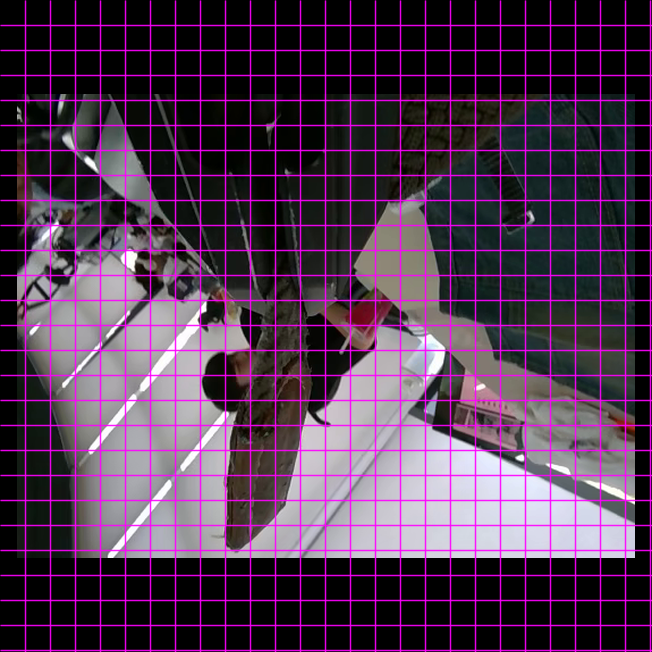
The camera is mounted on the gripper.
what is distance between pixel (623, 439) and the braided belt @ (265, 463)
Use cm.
50.6
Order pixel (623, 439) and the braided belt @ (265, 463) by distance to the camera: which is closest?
braided belt @ (265, 463)
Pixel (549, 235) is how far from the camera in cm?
31.0
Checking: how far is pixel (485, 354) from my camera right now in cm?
59.2
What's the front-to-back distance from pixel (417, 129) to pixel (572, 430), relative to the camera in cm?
43.7
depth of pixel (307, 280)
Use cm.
7.4
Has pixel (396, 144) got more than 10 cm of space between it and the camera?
nope
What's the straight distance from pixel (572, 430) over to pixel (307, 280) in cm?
53.1
